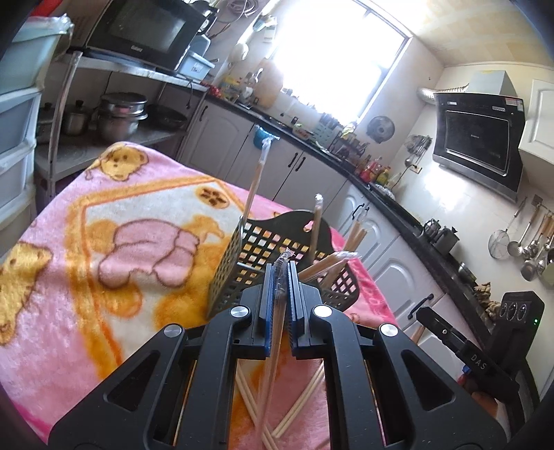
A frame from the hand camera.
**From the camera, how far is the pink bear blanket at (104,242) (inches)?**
I'd say 9.1 in.

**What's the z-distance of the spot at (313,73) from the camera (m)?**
I'd estimate 1.757 m.

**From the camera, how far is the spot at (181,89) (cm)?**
Roughly 126.6 cm.

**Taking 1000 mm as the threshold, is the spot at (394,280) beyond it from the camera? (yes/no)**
no

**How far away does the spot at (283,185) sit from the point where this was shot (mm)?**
That's 1614 mm.

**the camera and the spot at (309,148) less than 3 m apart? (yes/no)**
yes

